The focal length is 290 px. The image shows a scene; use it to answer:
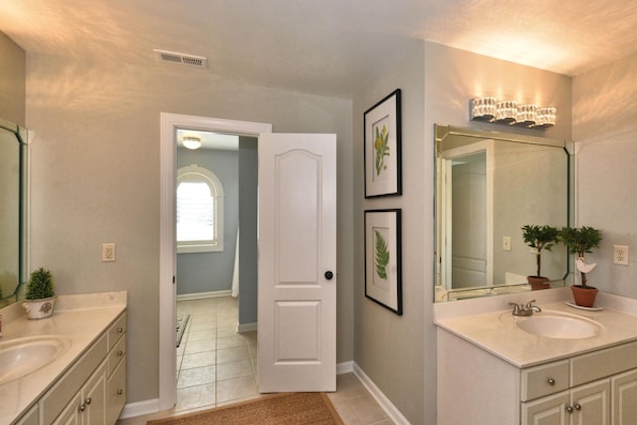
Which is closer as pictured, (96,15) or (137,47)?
(96,15)

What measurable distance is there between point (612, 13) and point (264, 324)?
9.32ft

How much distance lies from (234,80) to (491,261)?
2.30 meters

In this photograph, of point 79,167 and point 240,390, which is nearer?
point 79,167

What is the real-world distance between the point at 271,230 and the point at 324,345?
3.31 ft

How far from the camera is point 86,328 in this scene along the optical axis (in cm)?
162

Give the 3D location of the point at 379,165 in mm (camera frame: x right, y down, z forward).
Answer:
(460, -354, 2154)

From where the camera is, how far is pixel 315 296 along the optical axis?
2311 millimetres

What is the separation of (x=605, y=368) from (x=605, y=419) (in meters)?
0.24

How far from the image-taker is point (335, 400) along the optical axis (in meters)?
2.21

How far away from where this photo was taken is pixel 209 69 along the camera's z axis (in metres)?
2.08

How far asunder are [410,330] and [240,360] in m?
1.82

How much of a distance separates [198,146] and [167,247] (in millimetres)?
2265

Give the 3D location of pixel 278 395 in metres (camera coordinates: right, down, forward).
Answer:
(-0.30, 1.42, 2.26)

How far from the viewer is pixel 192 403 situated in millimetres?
2194

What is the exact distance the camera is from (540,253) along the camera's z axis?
6.65 feet

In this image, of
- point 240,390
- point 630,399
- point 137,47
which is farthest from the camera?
point 240,390

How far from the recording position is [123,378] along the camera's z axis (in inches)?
77.2

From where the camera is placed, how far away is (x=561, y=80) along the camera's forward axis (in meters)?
2.11

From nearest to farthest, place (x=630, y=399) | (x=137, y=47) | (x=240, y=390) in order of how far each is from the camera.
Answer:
(x=630, y=399) → (x=137, y=47) → (x=240, y=390)

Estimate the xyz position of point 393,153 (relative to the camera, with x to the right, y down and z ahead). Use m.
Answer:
(0.52, -0.40, 1.97)

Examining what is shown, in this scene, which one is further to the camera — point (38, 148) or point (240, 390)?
point (240, 390)

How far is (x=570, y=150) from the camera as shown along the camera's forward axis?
2.12 meters
